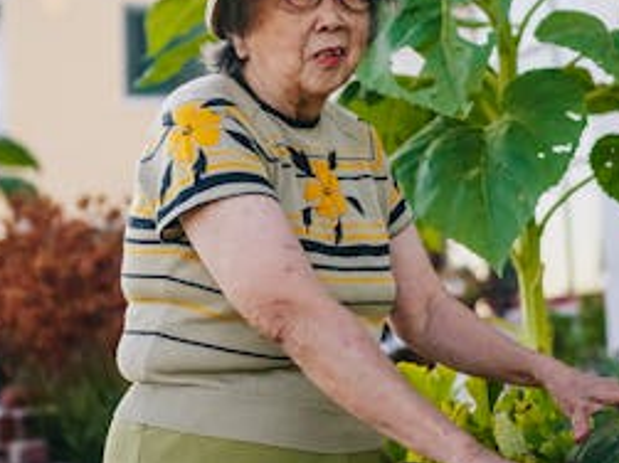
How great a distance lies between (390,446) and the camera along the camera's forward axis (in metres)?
2.27

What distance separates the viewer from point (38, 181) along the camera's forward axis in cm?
1825

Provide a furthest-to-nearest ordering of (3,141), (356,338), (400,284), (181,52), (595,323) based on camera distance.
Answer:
(3,141), (595,323), (181,52), (400,284), (356,338)

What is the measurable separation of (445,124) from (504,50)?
241 mm

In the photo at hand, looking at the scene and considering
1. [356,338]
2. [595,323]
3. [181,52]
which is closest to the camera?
[356,338]

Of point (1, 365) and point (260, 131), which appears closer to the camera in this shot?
point (260, 131)

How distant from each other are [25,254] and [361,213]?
4.66m

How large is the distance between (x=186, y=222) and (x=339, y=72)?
1.23 ft

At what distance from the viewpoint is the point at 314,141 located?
214 cm

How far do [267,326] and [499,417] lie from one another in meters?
0.55

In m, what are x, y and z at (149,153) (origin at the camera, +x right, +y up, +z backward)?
(-0.24, 0.12, -2.02)

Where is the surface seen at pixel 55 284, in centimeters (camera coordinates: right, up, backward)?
(-119, -25, -646)

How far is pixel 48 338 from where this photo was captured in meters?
6.29

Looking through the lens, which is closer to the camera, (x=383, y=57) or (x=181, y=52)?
(x=383, y=57)

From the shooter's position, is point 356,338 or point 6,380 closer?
point 356,338

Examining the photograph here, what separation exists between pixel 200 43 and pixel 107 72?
15.2 metres

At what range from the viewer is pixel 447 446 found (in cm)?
166

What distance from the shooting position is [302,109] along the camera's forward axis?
215 centimetres

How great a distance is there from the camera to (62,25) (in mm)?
17816

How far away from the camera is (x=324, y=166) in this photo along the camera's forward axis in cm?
212

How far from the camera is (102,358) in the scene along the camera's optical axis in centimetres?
615

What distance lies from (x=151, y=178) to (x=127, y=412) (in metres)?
0.37

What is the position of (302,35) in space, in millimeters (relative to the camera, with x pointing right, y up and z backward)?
(-11, 303, -2105)
